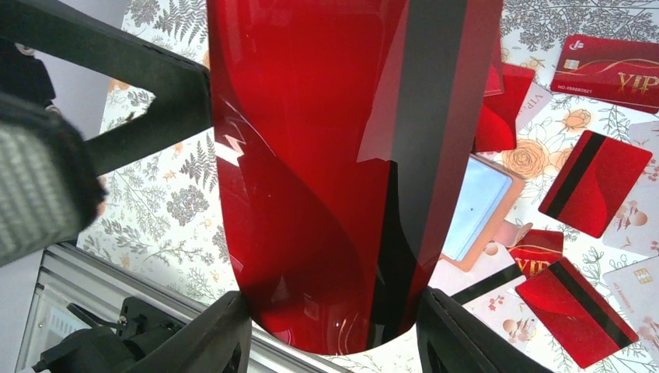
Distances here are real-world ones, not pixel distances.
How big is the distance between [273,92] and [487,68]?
0.041 m

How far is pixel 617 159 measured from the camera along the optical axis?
0.960 feet

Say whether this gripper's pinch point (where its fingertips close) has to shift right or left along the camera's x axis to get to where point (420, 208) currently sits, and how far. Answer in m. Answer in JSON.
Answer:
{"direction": "right", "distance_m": 0.018}

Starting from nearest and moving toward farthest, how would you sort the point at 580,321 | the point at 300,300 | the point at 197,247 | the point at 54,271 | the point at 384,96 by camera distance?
the point at 384,96
the point at 300,300
the point at 580,321
the point at 197,247
the point at 54,271

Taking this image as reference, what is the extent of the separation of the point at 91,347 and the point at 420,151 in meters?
0.411

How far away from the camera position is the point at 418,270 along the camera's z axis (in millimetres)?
83

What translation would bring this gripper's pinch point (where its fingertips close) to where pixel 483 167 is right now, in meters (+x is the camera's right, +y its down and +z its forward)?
(0.146, -0.055, 0.226)

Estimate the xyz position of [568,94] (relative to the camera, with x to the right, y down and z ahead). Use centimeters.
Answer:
(22.3, -8.9, 31.0)

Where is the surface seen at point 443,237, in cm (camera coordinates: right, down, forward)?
(2.7, 1.2, 8.1)

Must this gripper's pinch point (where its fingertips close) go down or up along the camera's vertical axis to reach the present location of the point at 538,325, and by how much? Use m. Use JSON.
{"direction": "down", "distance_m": 0.092}

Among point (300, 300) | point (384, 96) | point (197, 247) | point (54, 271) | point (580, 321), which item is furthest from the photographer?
point (54, 271)

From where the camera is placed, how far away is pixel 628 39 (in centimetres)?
29.6

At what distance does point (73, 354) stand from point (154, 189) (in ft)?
0.751

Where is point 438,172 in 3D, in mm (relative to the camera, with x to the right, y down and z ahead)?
(23, -4, 71)

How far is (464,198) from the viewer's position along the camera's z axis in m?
0.326

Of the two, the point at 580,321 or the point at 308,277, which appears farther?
the point at 580,321

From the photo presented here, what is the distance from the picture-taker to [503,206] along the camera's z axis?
0.316 meters

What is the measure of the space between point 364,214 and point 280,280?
1.09 inches

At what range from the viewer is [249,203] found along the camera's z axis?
74 millimetres

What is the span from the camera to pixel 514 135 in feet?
1.052

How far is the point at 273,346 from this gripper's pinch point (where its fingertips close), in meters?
0.353

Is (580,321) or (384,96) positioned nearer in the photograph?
(384,96)

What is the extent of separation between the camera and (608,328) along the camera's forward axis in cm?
28.9

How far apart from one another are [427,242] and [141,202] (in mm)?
518

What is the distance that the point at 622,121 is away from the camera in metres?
0.294

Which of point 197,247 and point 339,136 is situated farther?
point 197,247

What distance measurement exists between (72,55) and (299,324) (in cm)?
9.2
